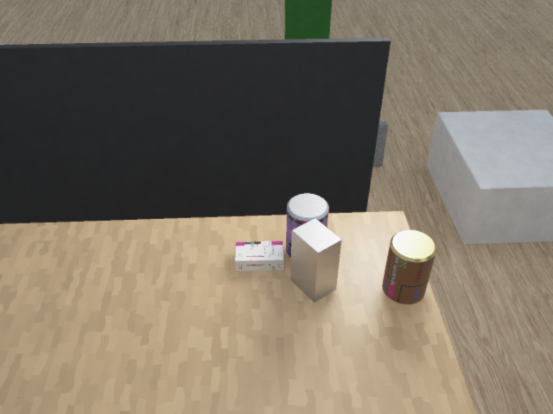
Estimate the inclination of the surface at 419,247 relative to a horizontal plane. Approx. 0°.
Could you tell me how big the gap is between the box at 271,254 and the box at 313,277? Approx. 3 cm.
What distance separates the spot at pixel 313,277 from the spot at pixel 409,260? Approx. 16 cm.
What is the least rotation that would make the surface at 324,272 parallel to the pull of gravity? Approx. 0°.
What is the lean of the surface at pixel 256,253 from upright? Approx. 90°.
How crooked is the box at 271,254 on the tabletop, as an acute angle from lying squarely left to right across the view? Approx. 2°.
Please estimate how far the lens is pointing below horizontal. Approx. 40°.
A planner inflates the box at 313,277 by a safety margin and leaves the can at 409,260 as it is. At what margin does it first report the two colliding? Approx. 8 cm.
